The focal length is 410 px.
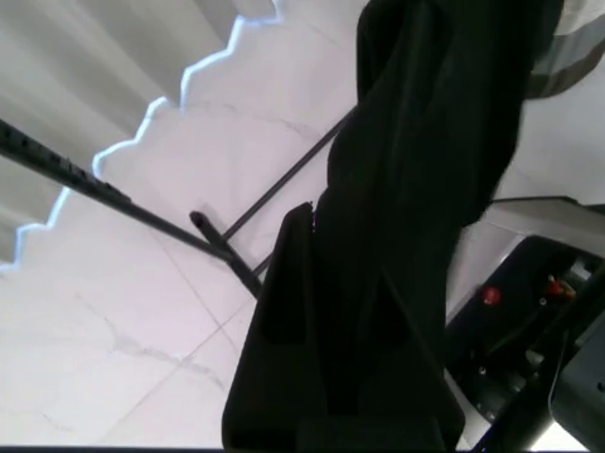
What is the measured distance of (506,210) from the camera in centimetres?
75.2

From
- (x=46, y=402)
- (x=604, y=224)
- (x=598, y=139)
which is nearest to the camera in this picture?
(x=604, y=224)

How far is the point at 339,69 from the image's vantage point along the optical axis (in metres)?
1.212

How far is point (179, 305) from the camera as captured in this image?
1.102 meters

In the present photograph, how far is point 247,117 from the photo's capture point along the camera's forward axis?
1236mm

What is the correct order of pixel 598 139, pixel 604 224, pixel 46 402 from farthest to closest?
1. pixel 46 402
2. pixel 598 139
3. pixel 604 224

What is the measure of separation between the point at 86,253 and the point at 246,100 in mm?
681

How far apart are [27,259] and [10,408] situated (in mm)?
441

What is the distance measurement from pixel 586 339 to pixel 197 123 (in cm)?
117.8

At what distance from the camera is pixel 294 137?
118.0cm

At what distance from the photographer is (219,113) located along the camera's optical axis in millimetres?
1261

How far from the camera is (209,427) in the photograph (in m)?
0.982

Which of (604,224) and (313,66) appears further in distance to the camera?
(313,66)

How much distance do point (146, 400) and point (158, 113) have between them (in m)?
0.856

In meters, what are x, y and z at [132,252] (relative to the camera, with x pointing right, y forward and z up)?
(-0.501, 1.182, -0.076)

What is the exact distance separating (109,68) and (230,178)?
17.28 inches

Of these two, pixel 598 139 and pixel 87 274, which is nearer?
pixel 598 139

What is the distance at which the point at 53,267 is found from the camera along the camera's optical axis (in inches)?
48.32

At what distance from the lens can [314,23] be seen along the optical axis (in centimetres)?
128.0

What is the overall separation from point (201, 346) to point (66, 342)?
1.413 ft

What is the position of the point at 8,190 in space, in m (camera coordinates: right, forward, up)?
(-0.836, 1.112, 0.102)

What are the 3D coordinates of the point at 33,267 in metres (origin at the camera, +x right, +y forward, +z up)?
(-0.853, 1.245, -0.130)
